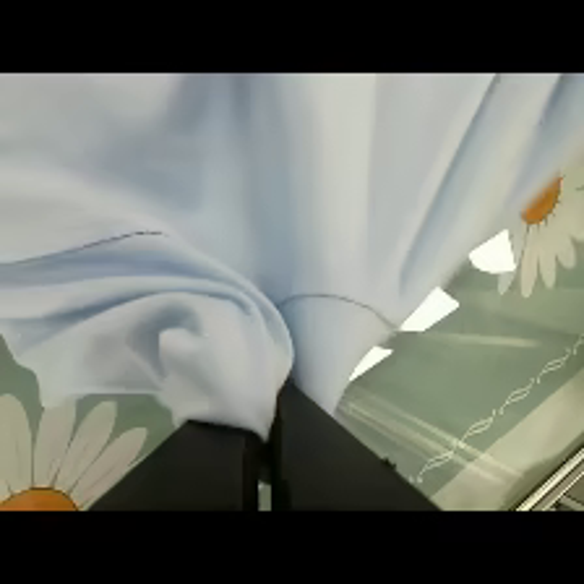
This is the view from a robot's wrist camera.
### distance from camera to the point at (x=483, y=410)? Round it.
38 centimeters.

### How far apart, point to point, are the point at (x=439, y=381) and the point at (x=441, y=295)? Round it.
5 centimeters.

### What's the camera depth reading for the point at (x=509, y=392)? Round it.
39 centimeters.

